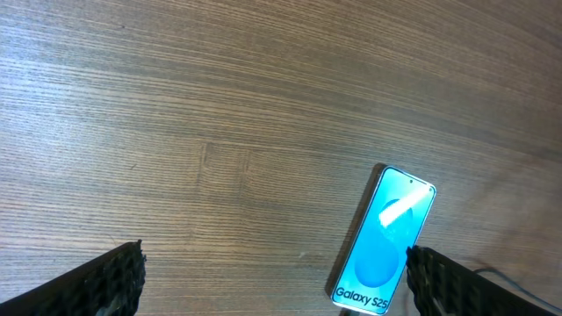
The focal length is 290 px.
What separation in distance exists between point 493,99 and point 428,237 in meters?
0.173

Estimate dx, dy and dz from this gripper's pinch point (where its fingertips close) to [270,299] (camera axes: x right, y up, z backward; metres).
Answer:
(-0.009, -0.099, -0.171)

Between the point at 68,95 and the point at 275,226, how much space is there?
19.4 centimetres

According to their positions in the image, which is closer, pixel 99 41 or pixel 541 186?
pixel 99 41

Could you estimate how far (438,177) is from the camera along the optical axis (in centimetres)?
30.8

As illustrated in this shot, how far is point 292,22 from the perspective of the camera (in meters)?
0.248

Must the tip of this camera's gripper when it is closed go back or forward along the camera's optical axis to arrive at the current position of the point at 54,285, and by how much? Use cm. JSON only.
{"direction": "back", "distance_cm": 3.1}

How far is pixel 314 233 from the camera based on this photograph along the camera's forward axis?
0.895ft

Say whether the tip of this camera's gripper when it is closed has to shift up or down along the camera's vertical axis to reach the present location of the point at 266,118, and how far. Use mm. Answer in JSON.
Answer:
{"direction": "up", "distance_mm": 69}

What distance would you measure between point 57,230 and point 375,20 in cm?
32.4

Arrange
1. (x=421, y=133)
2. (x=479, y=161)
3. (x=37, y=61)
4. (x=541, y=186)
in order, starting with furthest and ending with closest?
(x=541, y=186), (x=479, y=161), (x=421, y=133), (x=37, y=61)

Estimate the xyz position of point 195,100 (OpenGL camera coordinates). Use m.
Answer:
(-0.070, 0.048, -0.233)

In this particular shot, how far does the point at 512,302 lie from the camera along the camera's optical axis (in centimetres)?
5.9

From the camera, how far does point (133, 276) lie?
9.1 centimetres

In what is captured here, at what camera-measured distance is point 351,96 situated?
27.0 cm

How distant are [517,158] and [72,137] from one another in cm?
45.8

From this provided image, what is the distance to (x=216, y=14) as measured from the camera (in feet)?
0.757

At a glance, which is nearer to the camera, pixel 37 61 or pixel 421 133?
pixel 37 61

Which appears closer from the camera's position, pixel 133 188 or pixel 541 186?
pixel 133 188

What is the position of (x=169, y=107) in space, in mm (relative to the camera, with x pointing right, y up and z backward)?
(-90, 41, -228)

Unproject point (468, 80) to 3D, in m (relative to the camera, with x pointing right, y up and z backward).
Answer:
(0.203, 0.086, -0.306)

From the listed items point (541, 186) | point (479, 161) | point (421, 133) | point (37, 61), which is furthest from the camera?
point (541, 186)

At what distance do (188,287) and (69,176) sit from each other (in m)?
0.130

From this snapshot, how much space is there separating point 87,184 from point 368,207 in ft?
0.805

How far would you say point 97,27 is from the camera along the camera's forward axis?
0.209 metres

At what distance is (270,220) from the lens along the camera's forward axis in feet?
0.851

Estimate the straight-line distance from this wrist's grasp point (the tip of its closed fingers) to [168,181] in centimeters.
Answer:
16.6
